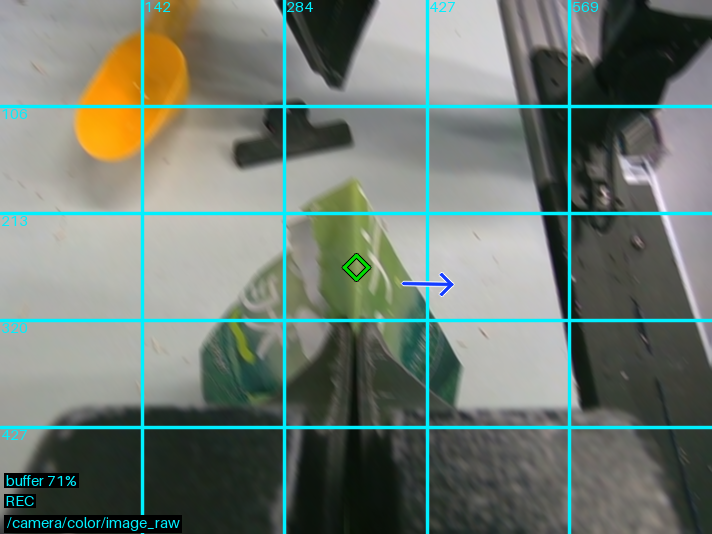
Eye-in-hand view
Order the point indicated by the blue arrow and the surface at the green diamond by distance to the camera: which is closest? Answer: The surface at the green diamond
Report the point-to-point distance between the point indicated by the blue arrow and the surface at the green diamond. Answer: 22.0 cm
